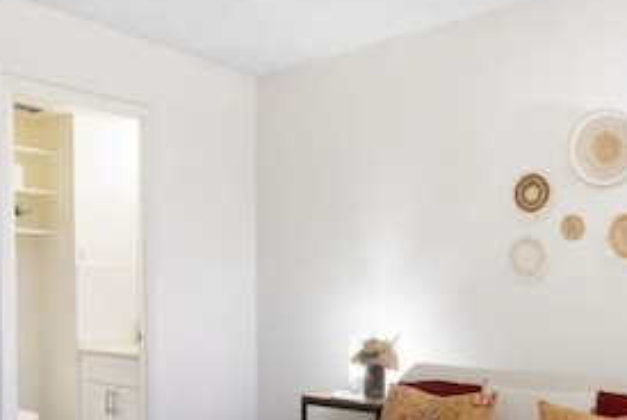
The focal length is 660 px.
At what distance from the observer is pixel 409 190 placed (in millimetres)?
3432

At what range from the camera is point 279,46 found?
3.85m

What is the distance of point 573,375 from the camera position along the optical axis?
239cm

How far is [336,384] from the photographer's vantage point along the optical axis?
3.68 m

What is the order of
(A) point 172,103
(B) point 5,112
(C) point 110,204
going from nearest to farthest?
1. (B) point 5,112
2. (A) point 172,103
3. (C) point 110,204

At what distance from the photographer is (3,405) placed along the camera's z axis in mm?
3199

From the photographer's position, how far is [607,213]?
262cm

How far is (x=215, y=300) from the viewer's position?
406 centimetres

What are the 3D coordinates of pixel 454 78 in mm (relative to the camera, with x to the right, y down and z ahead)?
(710, -634, 3286)

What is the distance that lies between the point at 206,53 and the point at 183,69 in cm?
16

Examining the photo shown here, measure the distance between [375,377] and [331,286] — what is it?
732mm

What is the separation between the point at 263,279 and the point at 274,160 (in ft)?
2.39

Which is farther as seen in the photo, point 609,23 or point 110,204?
point 110,204

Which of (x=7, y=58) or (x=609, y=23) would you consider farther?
(x=7, y=58)

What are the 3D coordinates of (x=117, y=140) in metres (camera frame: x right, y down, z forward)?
(-1.32, -0.45, 5.12)

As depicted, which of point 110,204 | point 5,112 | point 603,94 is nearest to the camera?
point 603,94

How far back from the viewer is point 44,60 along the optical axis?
3.54m

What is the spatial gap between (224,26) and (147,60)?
1.80 ft

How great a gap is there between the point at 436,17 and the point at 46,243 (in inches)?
128

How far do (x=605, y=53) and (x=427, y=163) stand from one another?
101 cm

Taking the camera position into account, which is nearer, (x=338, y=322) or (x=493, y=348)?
(x=493, y=348)

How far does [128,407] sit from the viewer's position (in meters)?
4.18

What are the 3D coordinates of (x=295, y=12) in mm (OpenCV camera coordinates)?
(-52, -915, 3376)
